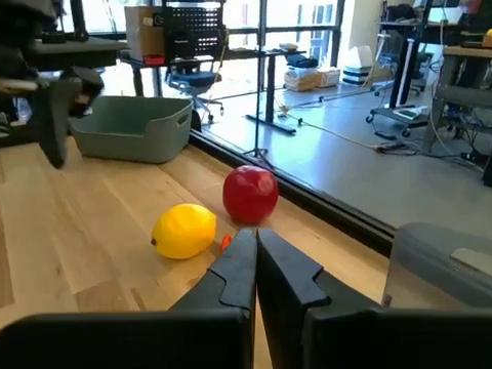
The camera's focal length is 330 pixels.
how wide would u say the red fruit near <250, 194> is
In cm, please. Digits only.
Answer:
6.4
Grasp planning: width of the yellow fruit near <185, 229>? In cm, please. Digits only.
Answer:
6.0
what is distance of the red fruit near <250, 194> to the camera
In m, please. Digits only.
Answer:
0.369
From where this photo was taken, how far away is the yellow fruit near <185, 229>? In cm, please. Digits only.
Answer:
31.6
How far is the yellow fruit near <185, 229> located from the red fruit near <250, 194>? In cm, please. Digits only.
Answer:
9.0
